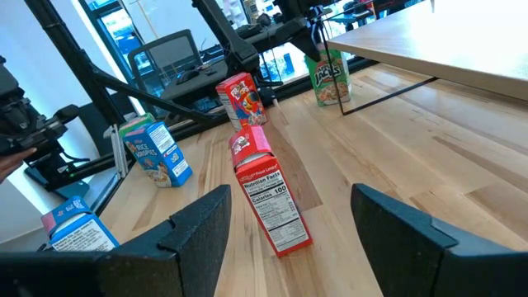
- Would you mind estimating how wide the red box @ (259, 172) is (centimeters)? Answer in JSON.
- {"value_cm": 4.0}
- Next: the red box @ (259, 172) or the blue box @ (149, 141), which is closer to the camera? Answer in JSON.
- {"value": "red box"}
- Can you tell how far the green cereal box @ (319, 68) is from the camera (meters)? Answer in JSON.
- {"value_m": 0.560}
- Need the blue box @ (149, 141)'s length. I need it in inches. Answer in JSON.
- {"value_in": 5.1}
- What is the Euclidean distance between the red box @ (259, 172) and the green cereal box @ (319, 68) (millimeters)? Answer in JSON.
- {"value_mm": 392}
